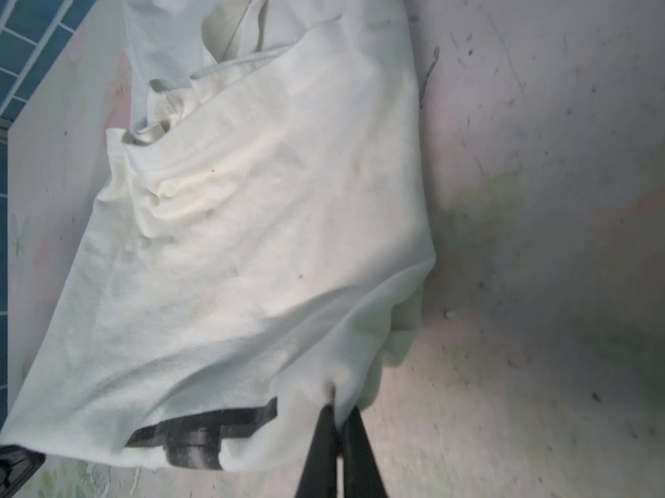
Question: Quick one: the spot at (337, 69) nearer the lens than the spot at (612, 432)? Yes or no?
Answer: no

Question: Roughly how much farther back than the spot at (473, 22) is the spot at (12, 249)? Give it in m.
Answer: 0.353

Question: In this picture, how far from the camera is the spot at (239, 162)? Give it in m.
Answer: 0.191

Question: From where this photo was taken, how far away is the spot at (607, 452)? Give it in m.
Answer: 0.101

